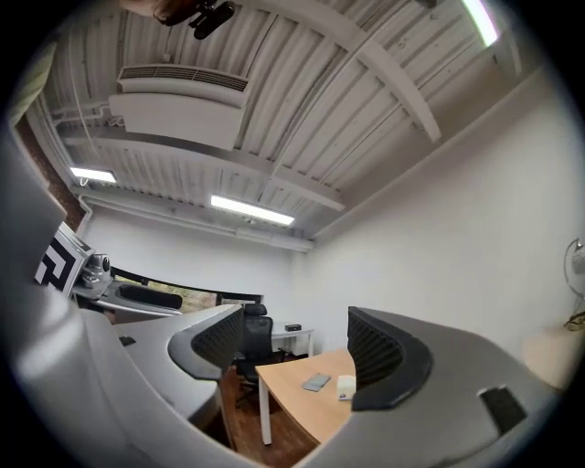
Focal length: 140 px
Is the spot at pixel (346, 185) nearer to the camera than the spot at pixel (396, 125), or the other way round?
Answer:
the spot at pixel (396, 125)
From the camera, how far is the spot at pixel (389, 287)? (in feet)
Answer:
4.8 ft
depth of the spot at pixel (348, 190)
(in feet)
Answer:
7.3 ft
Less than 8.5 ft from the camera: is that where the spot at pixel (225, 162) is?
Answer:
yes
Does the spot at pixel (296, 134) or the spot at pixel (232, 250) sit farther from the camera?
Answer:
the spot at pixel (232, 250)
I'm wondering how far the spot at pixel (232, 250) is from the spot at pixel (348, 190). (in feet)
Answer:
8.5 ft
